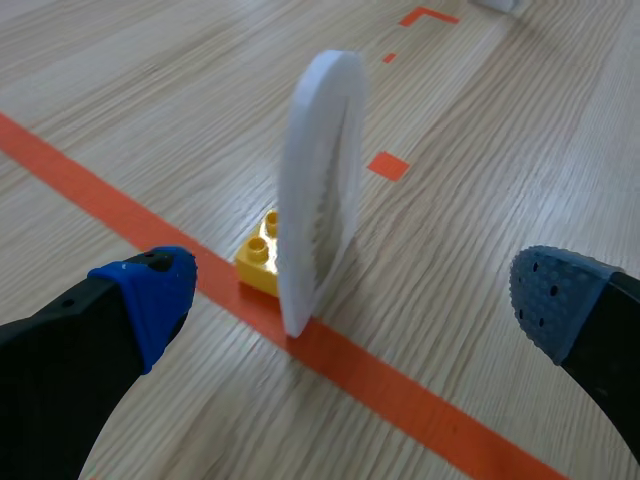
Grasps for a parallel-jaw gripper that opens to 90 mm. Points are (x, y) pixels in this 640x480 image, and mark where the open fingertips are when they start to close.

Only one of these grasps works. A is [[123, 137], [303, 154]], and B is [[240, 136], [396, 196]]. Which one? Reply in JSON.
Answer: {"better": "B", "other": "finger_hits_object"}

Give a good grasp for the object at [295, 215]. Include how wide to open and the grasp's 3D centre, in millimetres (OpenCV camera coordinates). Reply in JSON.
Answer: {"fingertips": [[279, 137], [368, 170]], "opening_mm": 31, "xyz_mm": [0, -30, 124]}

